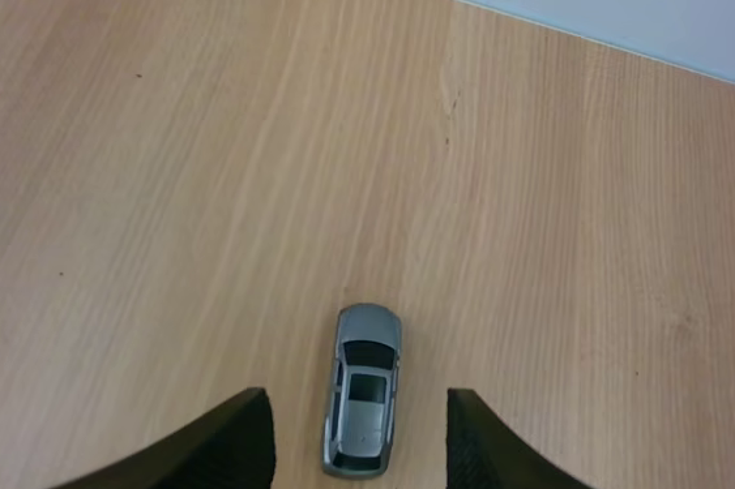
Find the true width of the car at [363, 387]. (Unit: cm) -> Around 2.5 centimeters.
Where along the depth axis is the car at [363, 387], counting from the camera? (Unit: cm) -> Around 18.8 centimeters.
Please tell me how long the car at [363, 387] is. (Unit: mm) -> Around 67 millimeters.
